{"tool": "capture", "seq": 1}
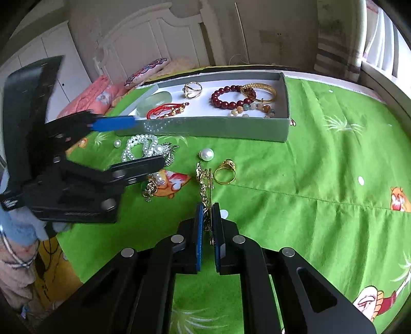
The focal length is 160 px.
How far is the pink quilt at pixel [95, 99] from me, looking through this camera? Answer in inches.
around 34.7 inches

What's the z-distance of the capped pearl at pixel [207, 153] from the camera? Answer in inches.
around 6.4 inches

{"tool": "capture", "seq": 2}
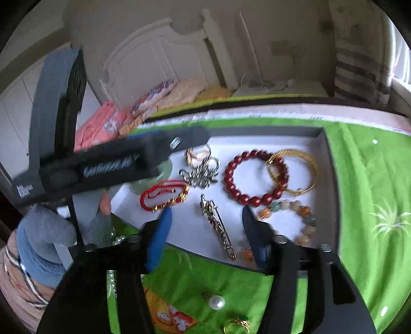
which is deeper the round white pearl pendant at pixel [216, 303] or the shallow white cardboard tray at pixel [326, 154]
the shallow white cardboard tray

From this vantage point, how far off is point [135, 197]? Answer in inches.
around 9.0 inches

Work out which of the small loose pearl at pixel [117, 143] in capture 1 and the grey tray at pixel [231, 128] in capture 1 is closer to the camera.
the grey tray

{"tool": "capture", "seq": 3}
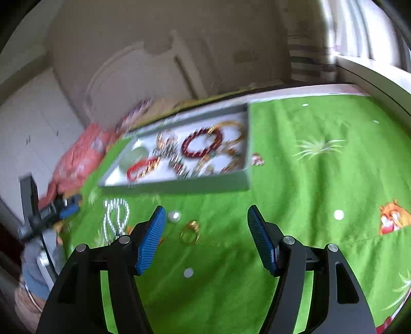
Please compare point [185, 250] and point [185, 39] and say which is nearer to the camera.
point [185, 250]

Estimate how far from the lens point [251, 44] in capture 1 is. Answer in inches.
around 29.8 inches

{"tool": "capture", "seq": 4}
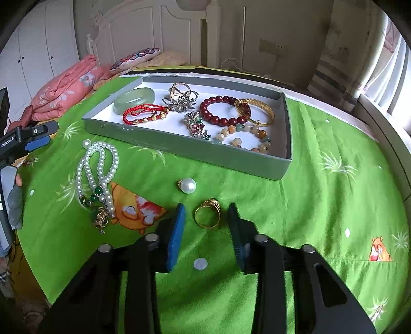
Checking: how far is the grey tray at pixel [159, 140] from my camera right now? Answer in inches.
around 6.3 inches

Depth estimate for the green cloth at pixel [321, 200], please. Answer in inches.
around 5.1 inches

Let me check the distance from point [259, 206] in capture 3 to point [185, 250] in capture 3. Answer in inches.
around 3.3 inches

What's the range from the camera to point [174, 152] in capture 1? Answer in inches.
around 7.6 inches

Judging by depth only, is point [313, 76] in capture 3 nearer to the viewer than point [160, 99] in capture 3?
yep

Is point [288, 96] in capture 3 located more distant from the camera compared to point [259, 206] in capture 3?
yep

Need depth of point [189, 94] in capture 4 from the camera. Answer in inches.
around 9.1 inches

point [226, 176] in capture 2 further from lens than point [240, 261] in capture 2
yep

